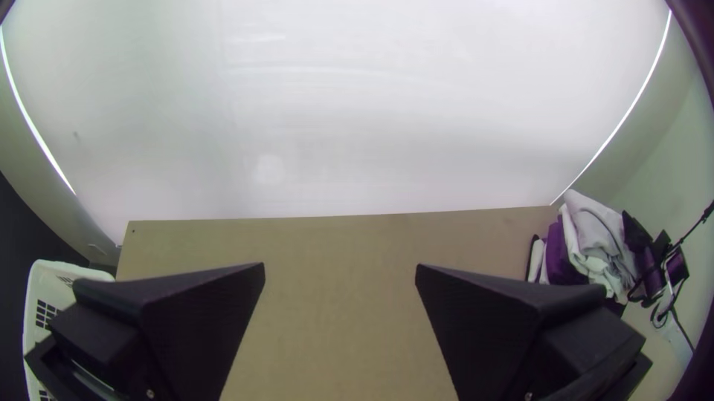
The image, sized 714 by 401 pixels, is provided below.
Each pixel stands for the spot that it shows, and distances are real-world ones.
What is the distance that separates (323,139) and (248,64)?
205mm

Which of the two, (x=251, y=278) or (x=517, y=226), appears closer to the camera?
(x=251, y=278)

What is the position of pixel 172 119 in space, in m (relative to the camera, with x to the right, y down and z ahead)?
(-0.310, -0.160, 0.387)

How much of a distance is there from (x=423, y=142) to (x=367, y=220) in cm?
20.7

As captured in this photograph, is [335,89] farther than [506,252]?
No

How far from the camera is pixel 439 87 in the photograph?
1.339 ft

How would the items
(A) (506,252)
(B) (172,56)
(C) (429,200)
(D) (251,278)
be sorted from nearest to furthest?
1. (D) (251,278)
2. (B) (172,56)
3. (A) (506,252)
4. (C) (429,200)

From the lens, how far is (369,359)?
356mm

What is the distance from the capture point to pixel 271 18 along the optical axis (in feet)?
0.923

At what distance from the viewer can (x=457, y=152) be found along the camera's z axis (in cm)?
55.0

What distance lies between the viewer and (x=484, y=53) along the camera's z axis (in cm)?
34.3

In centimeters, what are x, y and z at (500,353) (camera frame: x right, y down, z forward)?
(4.3, 4.0, 5.0)

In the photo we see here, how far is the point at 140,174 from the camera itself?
47.4 cm

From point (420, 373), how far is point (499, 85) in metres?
0.558

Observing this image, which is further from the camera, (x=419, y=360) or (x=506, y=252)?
(x=506, y=252)

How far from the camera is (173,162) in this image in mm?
470

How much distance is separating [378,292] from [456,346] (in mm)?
371

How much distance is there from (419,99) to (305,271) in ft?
1.223

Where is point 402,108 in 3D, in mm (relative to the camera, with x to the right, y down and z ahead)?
(118, -180, 443)

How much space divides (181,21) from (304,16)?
185 millimetres

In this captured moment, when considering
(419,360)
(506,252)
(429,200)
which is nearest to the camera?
(419,360)

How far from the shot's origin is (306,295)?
40.8cm

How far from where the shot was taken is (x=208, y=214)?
61.9 cm
